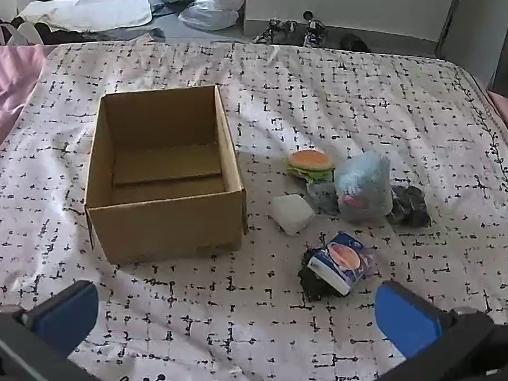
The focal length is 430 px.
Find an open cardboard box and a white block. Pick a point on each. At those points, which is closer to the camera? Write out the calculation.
Open cardboard box: at (164, 173), depth ~ 54.2 cm
White block: at (293, 213), depth ~ 48.1 cm
Comparison: 48.1 < 54.2
Closer to the camera: white block
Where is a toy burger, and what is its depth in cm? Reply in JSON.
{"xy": [310, 162], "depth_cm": 54.8}
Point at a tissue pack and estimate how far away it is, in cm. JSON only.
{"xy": [341, 262], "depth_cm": 42.0}
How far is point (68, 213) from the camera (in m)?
0.486
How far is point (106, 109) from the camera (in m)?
0.522
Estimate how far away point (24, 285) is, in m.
0.411
